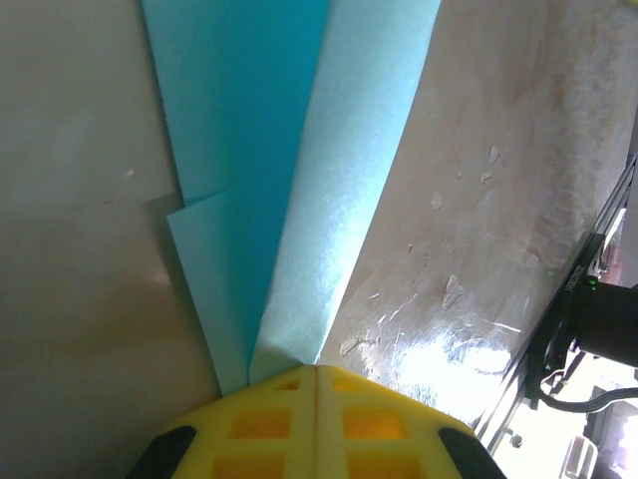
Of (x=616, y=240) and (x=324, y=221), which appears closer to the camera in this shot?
(x=324, y=221)

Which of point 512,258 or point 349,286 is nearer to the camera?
point 349,286

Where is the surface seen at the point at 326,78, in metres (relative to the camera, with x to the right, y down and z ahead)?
(0.003, -0.033, 0.078)

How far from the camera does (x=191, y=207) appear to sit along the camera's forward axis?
0.064 m

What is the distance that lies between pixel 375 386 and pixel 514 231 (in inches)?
5.95

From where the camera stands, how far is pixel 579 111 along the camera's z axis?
247mm

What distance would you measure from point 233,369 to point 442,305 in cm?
9.6

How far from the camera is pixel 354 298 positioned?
0.345ft

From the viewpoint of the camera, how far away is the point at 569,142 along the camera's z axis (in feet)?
0.800

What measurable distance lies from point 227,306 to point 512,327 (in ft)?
0.692

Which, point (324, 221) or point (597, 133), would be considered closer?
point (324, 221)

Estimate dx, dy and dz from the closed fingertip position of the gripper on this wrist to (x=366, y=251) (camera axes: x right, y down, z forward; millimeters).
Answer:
(14, -32, 11)

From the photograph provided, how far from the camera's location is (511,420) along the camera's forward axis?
0.913 ft

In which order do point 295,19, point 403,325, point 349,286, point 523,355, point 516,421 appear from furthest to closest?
point 516,421 → point 523,355 → point 403,325 → point 349,286 → point 295,19

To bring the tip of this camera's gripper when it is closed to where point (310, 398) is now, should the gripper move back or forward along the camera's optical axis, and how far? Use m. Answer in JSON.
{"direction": "back", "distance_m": 0.019}

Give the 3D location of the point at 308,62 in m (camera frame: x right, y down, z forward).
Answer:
(-0.001, -0.034, 0.075)

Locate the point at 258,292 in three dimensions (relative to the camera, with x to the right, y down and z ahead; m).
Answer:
(-0.011, 0.010, 0.077)

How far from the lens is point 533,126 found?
18.6 centimetres

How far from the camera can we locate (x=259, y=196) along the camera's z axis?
7.3 centimetres

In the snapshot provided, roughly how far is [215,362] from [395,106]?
0.071 meters

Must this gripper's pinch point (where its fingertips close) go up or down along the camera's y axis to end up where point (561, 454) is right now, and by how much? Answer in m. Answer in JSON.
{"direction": "down", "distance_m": 0.270}

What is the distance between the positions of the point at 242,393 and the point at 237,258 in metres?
0.027

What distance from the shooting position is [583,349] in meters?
0.330

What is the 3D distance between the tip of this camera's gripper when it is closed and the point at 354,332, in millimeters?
20

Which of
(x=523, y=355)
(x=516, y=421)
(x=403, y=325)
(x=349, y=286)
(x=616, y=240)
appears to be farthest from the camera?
(x=616, y=240)

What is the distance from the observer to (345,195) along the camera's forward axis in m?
0.087
